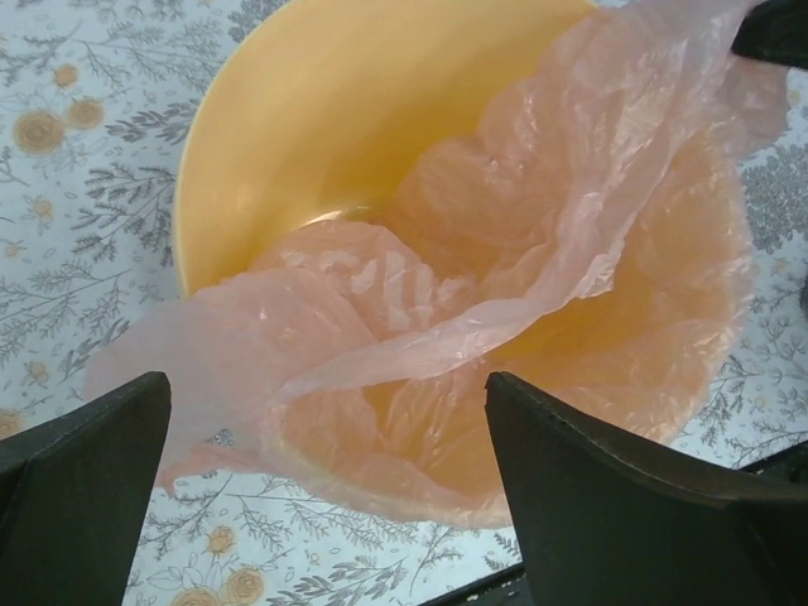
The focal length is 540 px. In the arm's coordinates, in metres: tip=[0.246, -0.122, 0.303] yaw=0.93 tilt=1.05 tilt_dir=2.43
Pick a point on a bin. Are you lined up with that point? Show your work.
Bin: pixel (306, 114)
Going straight down, the gripper lands at: (315, 383)
Offset right in the image: about -0.002 m
Offset up in the image: about 0.135 m
Image right, in the arm's axes = (cos(yaw), sin(yaw)) = (cos(0.93), sin(0.93)) = (0.598, 0.802)
Image up, in the arm's axes = (-sin(yaw), cos(yaw)) = (-0.802, 0.598)
Move = offset right * image right + offset up * image up = -0.002 * (0.598, 0.802) + 0.135 * (-0.802, 0.598) = (-0.109, 0.079) m
New position = tip + move = (0.246, -0.122) + (-0.109, 0.079) = (0.137, -0.043) m
Length of the move = sqrt((-0.109)^2 + 0.079^2) = 0.135 m
Lined up (within 0.02 m)? 0.135 >= 0.02, so no
